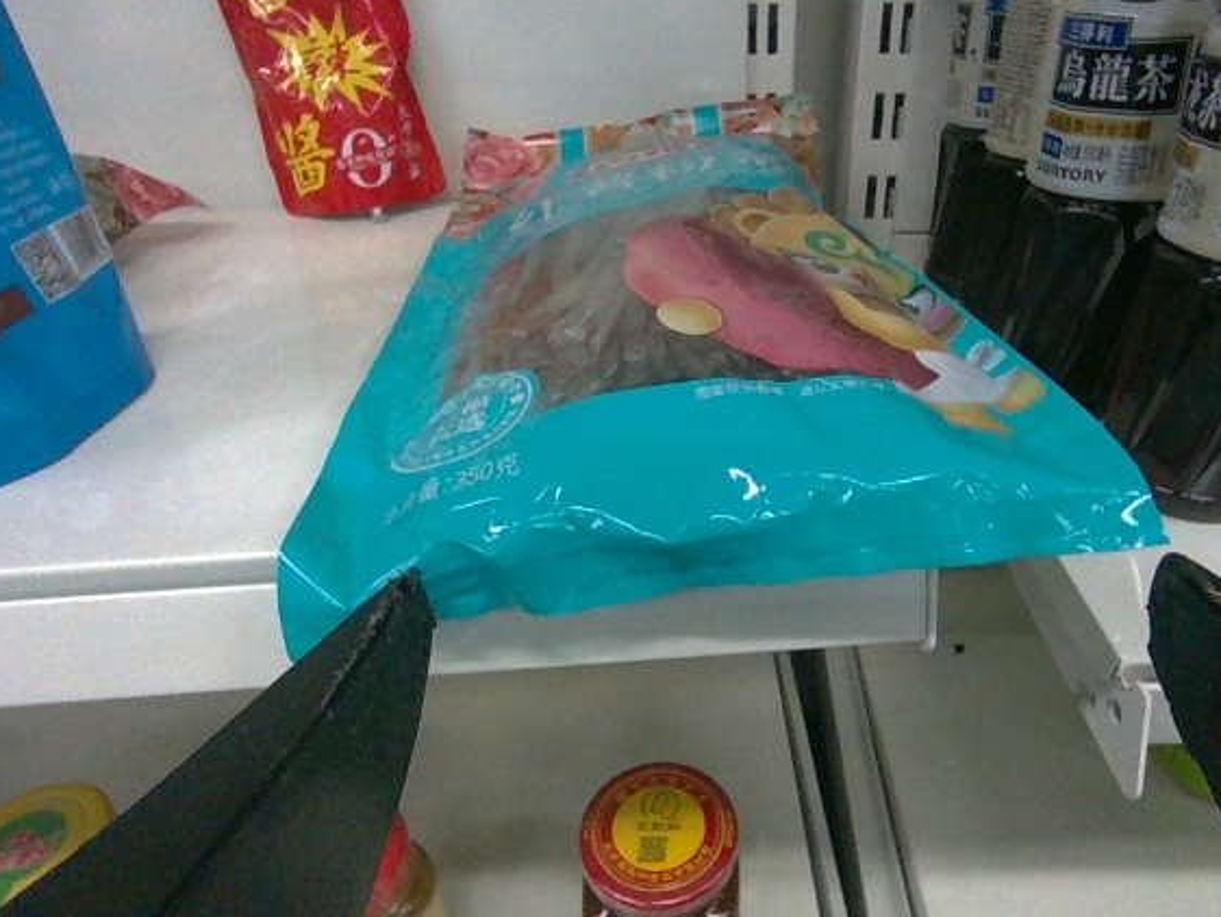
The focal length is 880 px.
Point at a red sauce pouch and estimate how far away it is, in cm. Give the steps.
Location: (318, 61)
Edge pixels: (244, 71), (407, 15)
Size in the image = √((407 - 244)² + (71 - 15)²) = 172 px
Actual size ≈ 9.1 cm
Distance = focal length × actual size / size in the image = 880 × 9.1 / 172 = 46.6 cm
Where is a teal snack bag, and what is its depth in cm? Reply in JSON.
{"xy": [687, 394], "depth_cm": 22.5}
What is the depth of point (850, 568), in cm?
20.5
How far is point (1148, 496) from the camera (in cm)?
20.1
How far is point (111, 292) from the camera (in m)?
0.31
